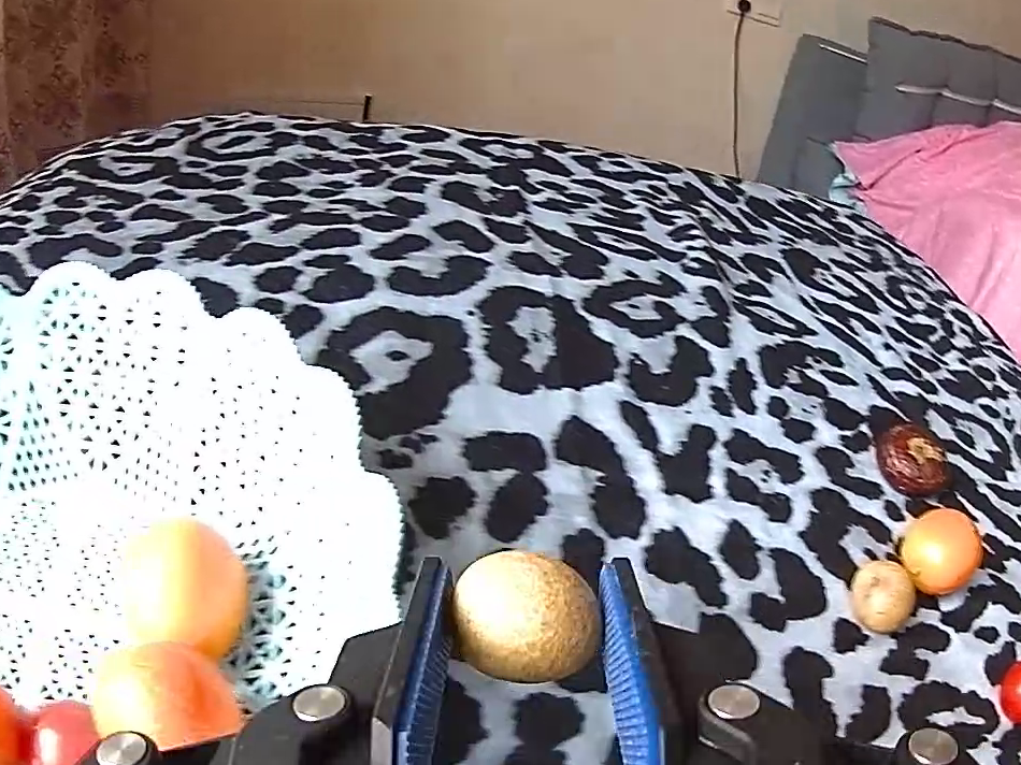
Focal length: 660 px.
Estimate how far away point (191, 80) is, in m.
1.358
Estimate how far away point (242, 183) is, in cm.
38.7
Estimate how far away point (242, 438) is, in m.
0.208
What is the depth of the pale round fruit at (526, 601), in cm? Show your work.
True size: about 2.3 cm
Opposite edges: (526, 552), (526, 681)
Size in the image = 681 - 552 = 129 px
Depth = focal length * true size / size in the image = 660 * 2.3 / 129 = 11.8 cm
